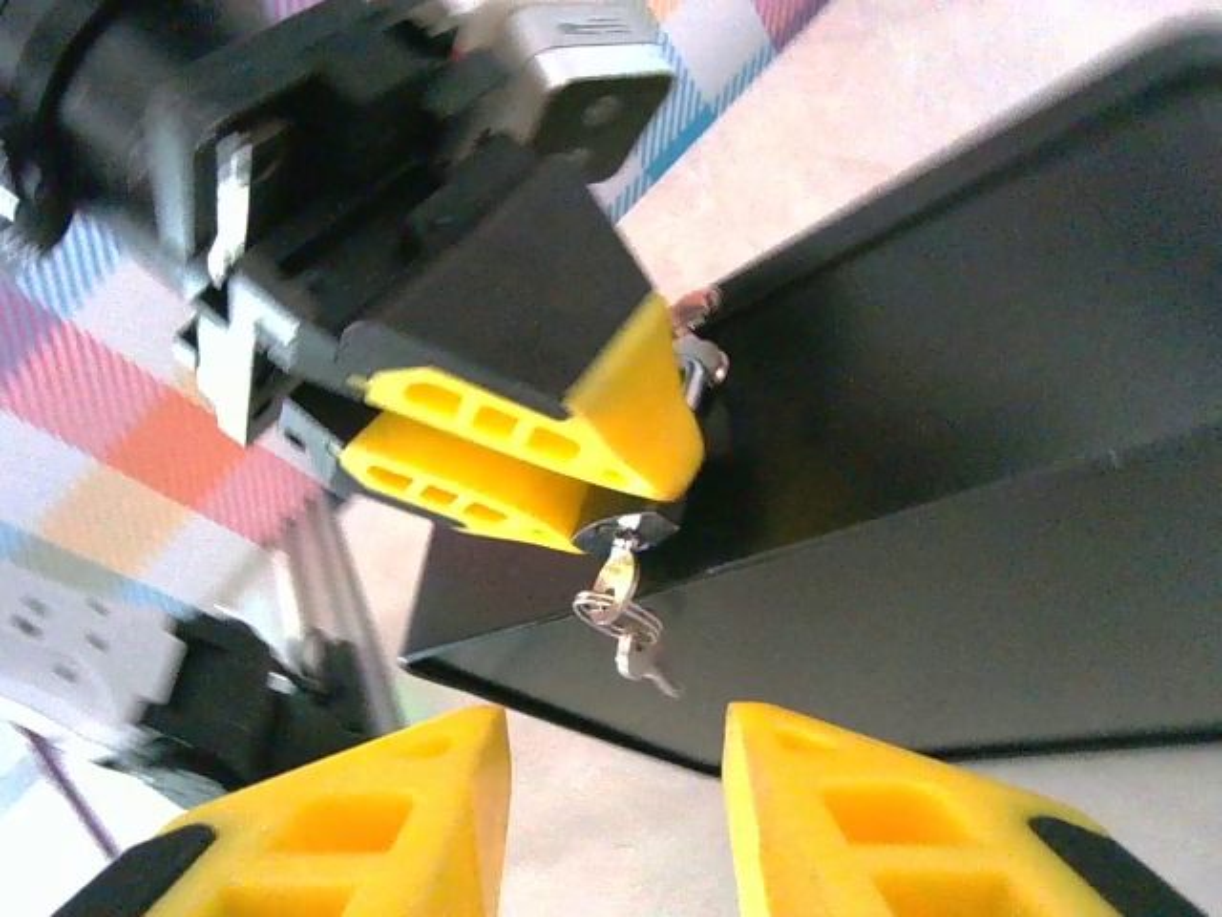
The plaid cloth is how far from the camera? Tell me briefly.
Estimated at 639 mm.
